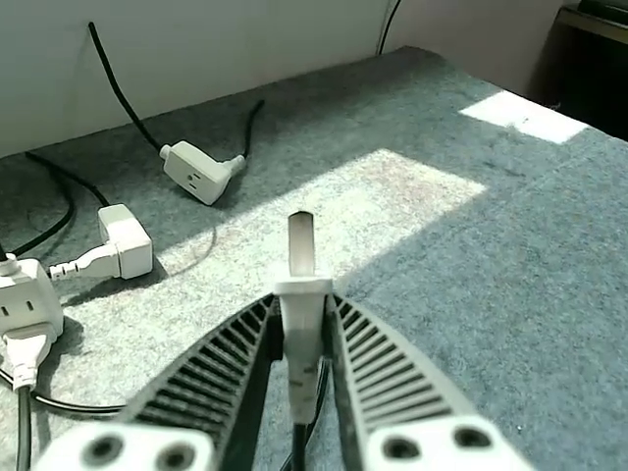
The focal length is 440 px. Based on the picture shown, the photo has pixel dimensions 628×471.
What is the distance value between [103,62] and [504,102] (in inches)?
17.85

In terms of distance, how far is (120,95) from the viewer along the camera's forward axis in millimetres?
395

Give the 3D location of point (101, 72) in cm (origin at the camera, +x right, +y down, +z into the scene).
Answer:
(-19.1, -14.7, 40.1)

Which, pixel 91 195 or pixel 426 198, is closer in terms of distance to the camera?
pixel 91 195

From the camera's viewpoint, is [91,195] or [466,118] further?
[466,118]

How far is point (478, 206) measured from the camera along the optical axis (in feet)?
1.284

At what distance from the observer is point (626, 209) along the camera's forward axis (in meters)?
0.407

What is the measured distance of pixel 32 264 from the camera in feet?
0.789

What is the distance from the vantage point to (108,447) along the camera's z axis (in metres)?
0.073

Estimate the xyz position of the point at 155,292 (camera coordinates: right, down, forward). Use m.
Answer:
(-0.104, 0.038, 0.292)

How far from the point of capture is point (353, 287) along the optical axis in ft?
1.010

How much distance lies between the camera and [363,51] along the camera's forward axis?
624 millimetres

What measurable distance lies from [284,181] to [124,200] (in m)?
0.134

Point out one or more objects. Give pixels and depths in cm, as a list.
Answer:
- single white outlet socket (197, 172): 34.5 cm
- white two-prong plug (301, 257): 12.7 cm

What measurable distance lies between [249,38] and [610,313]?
0.426 metres

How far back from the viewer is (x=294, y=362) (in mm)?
129

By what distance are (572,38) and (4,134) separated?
1.148 metres

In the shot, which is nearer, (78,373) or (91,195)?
(78,373)
